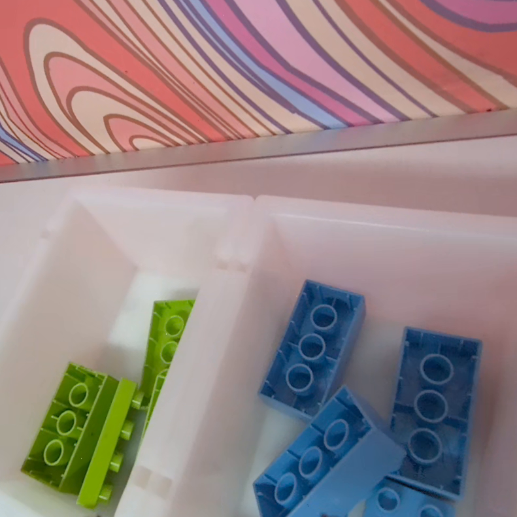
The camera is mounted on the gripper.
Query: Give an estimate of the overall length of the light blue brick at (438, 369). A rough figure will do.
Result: 6 cm.
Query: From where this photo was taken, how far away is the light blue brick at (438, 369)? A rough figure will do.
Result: 20 cm.
